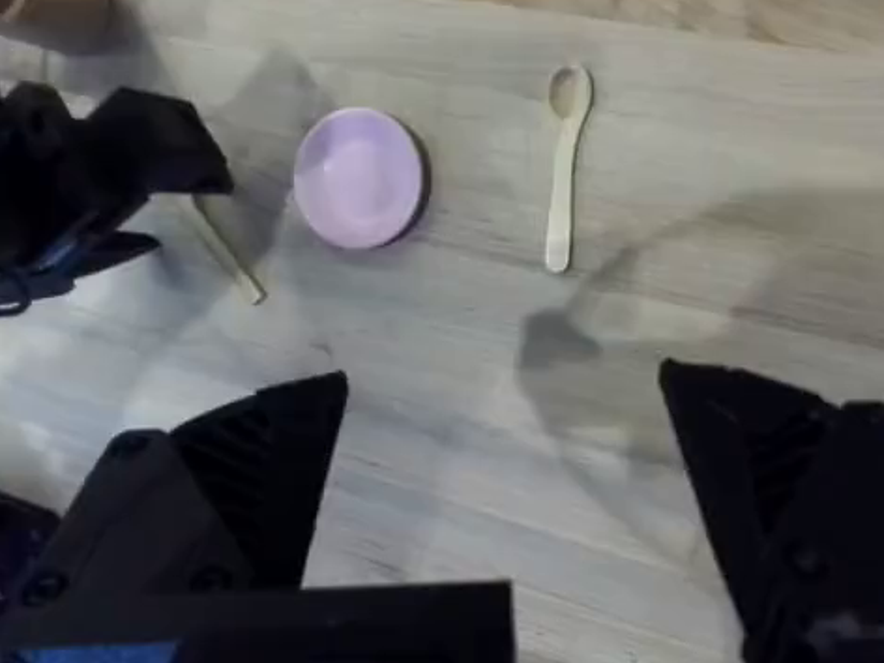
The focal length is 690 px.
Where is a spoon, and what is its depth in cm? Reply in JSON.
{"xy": [570, 96], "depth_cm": 36.5}
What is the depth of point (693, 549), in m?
0.376
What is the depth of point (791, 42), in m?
0.336
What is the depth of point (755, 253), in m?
0.351
